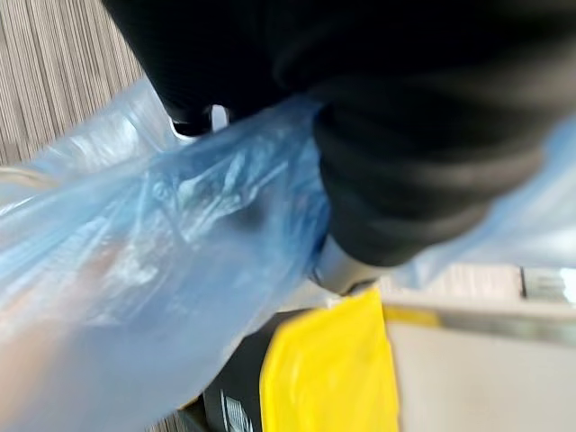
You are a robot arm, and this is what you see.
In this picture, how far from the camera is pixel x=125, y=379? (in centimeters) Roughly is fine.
about 11 centimeters

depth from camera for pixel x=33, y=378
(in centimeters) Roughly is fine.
about 9 centimeters

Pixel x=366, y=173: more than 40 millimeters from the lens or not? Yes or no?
yes

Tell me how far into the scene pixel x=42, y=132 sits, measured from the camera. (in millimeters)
about 482 millimeters

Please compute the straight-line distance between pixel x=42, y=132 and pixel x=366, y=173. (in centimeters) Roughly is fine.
about 63 centimeters

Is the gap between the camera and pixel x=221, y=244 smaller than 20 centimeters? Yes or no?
yes

